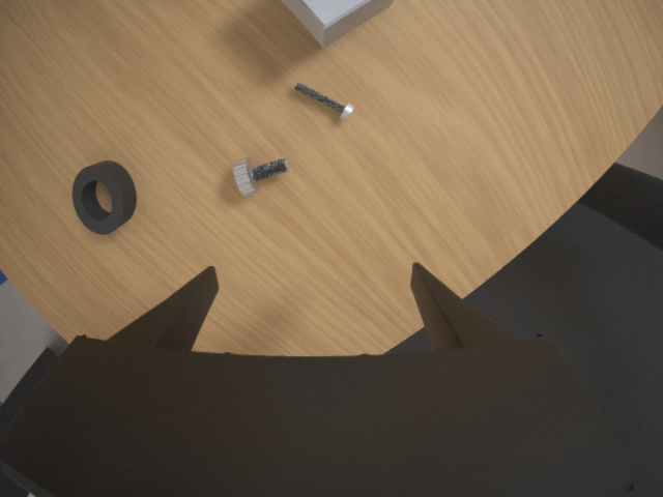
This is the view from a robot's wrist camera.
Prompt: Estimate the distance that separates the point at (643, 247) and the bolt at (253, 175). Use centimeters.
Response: 65.0 centimeters

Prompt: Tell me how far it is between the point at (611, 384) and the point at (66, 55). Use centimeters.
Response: 72.9 centimeters

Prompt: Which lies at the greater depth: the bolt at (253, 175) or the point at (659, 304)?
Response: the point at (659, 304)

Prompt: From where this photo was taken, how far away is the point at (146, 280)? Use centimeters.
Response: 23.3 centimeters

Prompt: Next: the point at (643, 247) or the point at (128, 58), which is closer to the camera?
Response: the point at (128, 58)

